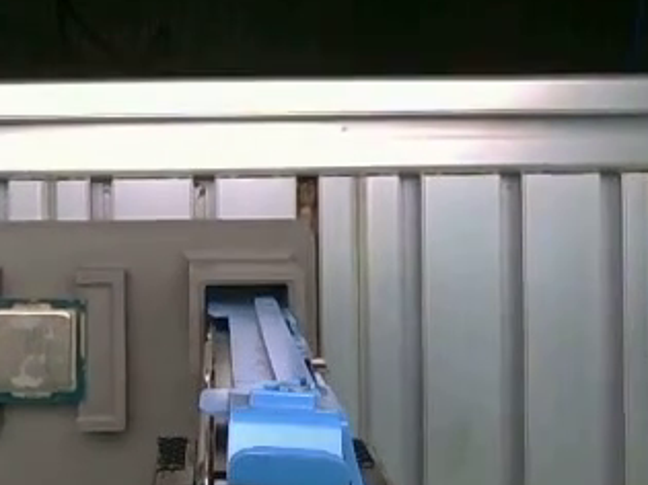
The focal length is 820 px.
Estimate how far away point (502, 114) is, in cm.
31.8
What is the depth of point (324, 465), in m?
0.12
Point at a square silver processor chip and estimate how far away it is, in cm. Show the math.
Pixel: (31, 336)
Edges: (32, 402), (34, 302)
Apparent size = sqrt((34 - 32)^2 + (402 - 302)^2) = 100 px
Actual size: about 3.6 cm
Depth = focal length * actual size / apparent size = 820 * 3.6 / 100 = 29.5 cm
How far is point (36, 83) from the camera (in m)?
0.31
